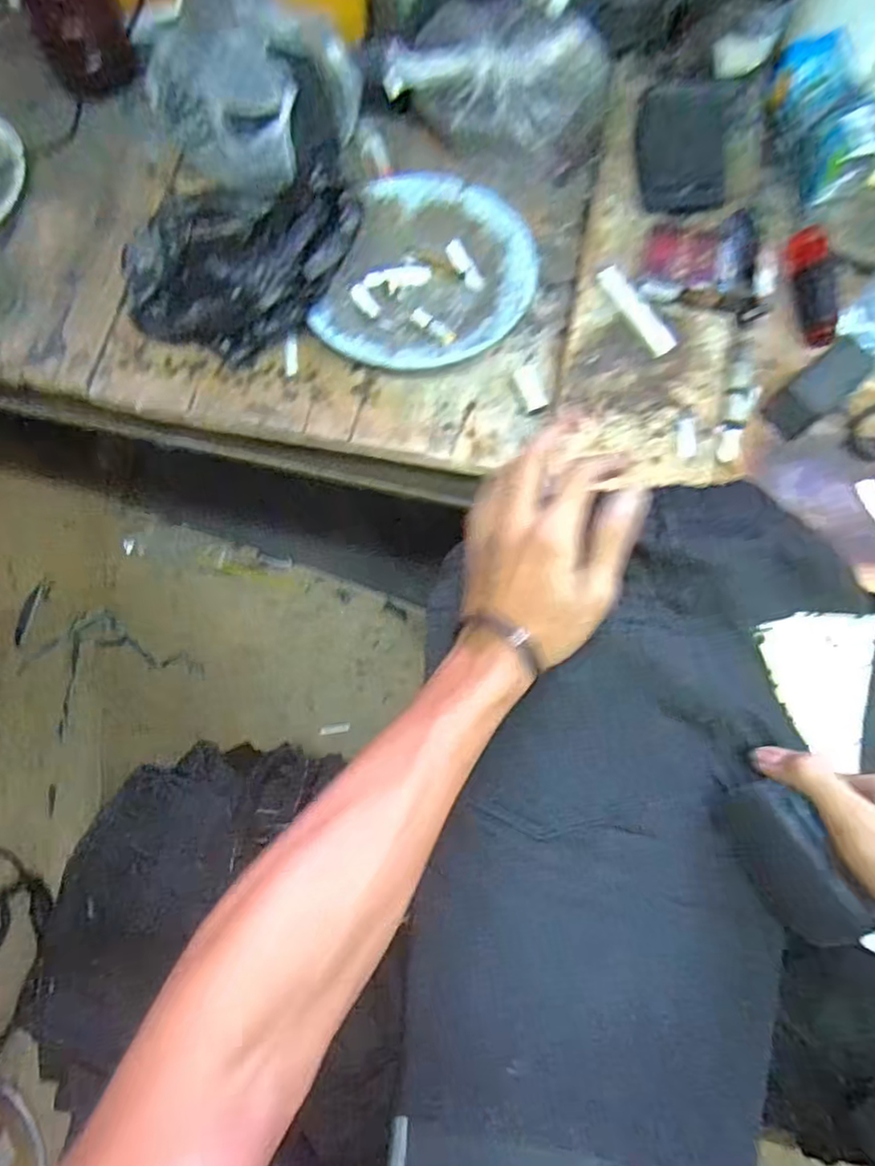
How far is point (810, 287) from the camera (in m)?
0.510
